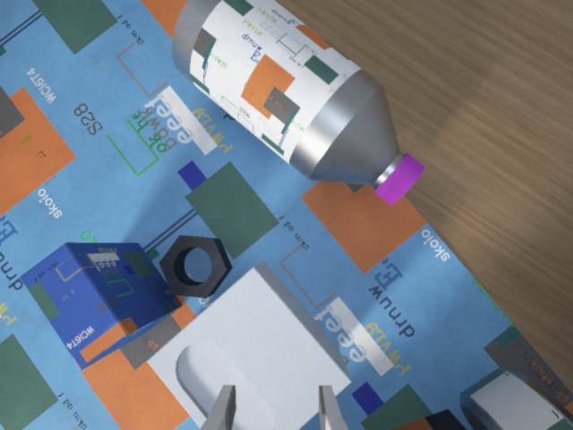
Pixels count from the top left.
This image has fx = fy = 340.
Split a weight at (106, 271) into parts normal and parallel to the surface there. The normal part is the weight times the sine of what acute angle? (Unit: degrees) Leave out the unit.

0

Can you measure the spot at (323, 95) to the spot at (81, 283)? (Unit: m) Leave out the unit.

0.151

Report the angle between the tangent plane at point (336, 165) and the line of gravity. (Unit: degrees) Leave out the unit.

31

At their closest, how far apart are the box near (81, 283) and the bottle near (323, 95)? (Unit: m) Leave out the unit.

0.107

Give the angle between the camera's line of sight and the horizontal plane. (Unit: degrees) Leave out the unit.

85

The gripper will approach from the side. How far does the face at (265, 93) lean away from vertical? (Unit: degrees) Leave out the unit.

56

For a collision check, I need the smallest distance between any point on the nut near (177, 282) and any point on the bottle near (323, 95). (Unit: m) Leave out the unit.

0.068

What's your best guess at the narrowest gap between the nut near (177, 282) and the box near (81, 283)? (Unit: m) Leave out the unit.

0.006

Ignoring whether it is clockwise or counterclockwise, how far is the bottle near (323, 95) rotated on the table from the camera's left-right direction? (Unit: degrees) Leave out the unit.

40

